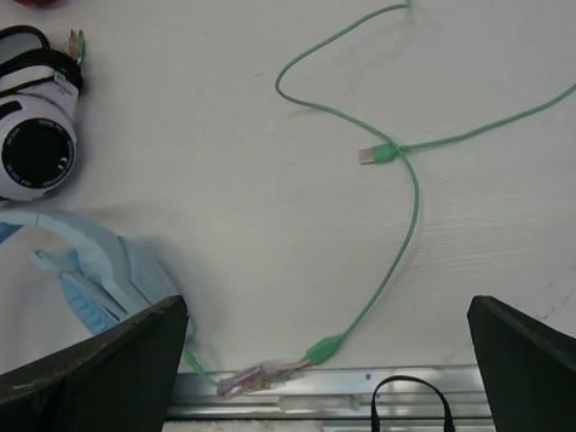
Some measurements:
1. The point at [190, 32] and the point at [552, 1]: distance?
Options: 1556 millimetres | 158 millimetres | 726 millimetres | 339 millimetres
339 millimetres
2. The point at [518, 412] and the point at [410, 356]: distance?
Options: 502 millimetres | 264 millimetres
264 millimetres
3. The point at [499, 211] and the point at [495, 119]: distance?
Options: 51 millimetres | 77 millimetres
77 millimetres
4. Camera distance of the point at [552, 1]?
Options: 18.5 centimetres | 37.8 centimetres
37.8 centimetres
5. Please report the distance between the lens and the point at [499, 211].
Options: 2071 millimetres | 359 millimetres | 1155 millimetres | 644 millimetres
359 millimetres
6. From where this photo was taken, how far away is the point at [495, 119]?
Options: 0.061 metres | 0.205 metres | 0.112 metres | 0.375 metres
0.375 metres
